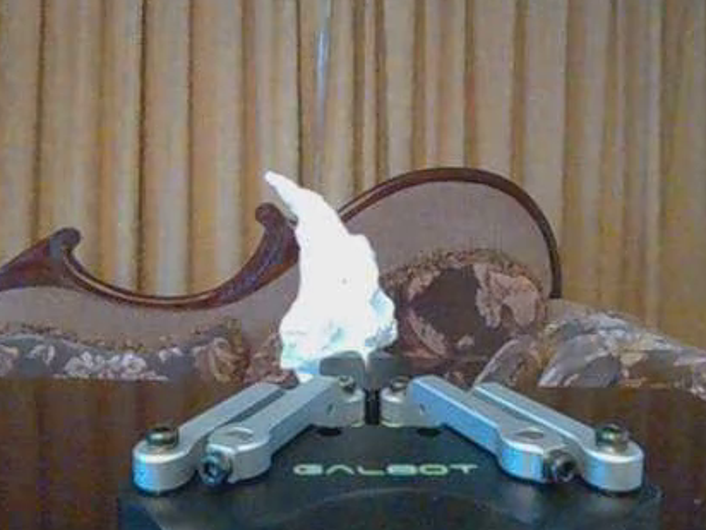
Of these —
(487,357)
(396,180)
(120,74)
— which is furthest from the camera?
(120,74)

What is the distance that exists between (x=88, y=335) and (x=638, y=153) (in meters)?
1.956

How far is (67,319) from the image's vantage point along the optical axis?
5.716 feet

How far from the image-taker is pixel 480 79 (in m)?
2.398

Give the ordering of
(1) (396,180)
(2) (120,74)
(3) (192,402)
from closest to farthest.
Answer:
(3) (192,402), (1) (396,180), (2) (120,74)

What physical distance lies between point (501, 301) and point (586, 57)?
1.266m

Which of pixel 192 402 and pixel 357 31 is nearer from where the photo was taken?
pixel 192 402

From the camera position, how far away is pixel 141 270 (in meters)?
2.374

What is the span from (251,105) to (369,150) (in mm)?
448

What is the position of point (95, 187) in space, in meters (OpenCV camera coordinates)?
(-0.910, -0.272, 2.320)

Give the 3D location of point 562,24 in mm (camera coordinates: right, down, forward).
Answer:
(756, -866, 2378)

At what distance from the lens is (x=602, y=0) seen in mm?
2389

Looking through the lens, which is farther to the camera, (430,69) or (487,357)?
(430,69)

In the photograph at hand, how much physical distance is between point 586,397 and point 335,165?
1.768 meters

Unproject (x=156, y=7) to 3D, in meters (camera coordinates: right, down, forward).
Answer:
(-0.692, -0.906, 2.276)

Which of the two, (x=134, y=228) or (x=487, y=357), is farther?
(x=134, y=228)

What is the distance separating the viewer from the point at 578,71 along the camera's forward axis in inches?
94.97

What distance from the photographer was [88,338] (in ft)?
5.424

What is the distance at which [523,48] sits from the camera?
239.4 cm

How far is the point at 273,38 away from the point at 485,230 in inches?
42.13

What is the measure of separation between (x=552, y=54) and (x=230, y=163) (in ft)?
4.012

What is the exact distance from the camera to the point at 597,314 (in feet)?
5.235

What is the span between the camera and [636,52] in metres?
2.413
